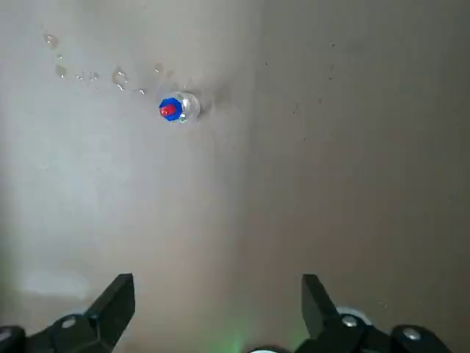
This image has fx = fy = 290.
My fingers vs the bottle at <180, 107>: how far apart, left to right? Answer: left by 0.080 m
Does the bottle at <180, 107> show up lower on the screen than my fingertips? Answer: no
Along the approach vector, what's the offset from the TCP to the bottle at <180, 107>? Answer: 0.307 m
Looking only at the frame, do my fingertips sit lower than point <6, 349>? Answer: no
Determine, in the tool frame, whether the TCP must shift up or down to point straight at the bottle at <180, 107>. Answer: up
